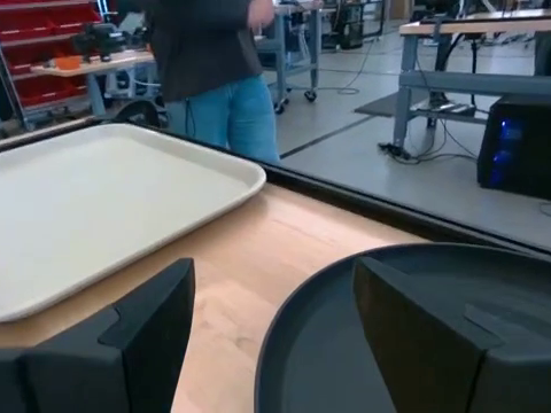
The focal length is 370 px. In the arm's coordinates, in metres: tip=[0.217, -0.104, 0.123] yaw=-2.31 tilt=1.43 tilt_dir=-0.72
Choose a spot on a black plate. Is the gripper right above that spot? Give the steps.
Black plate: at (327, 335)
Going straight down, the gripper lands: below the image
Gap right in the image ≈ 0.037 m
Gap up in the image ≈ 0.080 m
Image right, in the arm's axes = (cos(yaw), sin(yaw)) = (cos(-2.31), sin(-2.31)) = (-0.674, -0.739)
Image up, in the arm's axes = (-sin(yaw), cos(yaw)) = (0.739, -0.674)
Move = gap right × image right + gap up × image up = 0.037 × (-0.674, -0.739) + 0.080 × (0.739, -0.674) = (0.034, -0.081) m
Goal = tip + move = (0.217, -0.104) + (0.034, -0.081) = (0.251, -0.185) m
Distance to move = √(0.034² + (-0.081)²) = 0.088 m
Lined up (within 0.02 m)? 0.088 ≥ 0.02, so no
